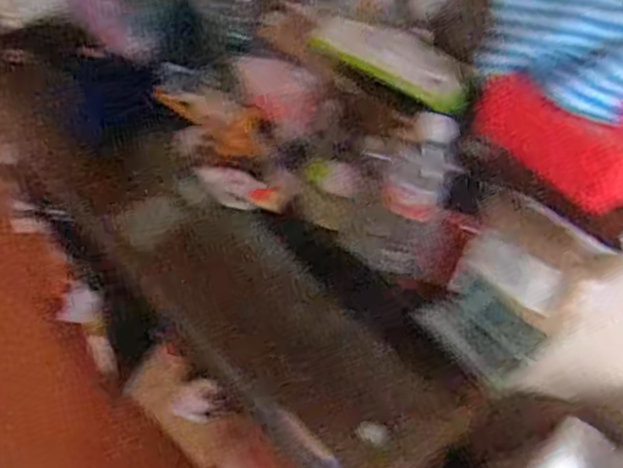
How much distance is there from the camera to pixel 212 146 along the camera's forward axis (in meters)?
0.943

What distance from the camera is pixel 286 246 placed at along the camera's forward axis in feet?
2.989

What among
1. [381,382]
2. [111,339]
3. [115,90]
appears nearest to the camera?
[381,382]

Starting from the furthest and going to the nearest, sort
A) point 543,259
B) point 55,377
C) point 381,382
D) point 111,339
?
point 55,377 > point 111,339 > point 381,382 > point 543,259

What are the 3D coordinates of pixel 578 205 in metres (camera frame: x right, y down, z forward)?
(0.293, -0.032, 0.722)

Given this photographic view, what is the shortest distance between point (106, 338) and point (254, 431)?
51.1cm

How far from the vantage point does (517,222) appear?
788 mm

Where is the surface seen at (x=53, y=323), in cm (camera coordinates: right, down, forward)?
(-60.1, 20.9, 153.9)

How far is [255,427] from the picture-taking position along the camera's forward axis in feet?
3.292

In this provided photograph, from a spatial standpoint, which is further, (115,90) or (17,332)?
(17,332)

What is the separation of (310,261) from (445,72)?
0.303 metres

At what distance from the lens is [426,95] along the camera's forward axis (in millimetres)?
795

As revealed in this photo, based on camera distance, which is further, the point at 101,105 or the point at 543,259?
the point at 101,105

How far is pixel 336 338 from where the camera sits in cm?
91.7

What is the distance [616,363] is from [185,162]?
78.2 cm

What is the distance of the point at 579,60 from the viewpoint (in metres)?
0.701

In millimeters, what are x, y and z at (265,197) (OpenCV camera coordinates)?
(-63, -50, 905)

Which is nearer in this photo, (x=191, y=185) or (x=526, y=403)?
(x=191, y=185)

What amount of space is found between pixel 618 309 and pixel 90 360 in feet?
3.529

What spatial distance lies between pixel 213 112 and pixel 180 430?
62.8cm

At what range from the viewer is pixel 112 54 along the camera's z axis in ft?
3.464

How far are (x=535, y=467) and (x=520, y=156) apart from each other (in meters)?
0.560

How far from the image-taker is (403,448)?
874 millimetres
